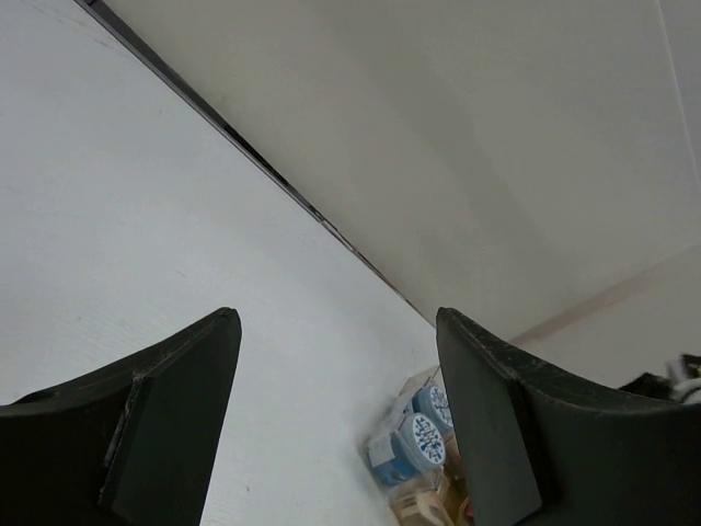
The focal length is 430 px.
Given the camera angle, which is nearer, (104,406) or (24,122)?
(104,406)

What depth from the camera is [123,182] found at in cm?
42.5

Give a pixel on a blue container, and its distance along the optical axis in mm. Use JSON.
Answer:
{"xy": [411, 460], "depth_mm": 481}

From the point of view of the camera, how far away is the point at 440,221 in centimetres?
78.1

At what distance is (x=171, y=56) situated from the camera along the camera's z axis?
58.0 centimetres

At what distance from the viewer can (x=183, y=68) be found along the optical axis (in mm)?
592

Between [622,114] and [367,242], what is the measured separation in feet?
1.513

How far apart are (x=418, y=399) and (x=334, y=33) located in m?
0.497

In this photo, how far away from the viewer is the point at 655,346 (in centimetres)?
81.1

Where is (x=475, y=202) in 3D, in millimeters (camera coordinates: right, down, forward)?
(216, -118, 757)

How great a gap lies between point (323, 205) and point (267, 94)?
205mm

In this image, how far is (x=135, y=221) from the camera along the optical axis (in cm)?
41.2

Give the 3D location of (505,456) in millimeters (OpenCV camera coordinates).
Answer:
(29, 36, 81)

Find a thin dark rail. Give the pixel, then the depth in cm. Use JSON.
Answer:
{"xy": [252, 153], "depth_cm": 68.1}

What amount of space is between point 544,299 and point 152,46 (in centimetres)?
85.5

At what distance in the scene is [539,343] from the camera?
97.8 centimetres

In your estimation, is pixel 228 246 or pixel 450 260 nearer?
pixel 228 246

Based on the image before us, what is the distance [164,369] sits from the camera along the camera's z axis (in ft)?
0.298

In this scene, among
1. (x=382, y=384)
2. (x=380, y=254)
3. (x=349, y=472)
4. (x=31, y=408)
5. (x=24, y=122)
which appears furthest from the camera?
(x=380, y=254)
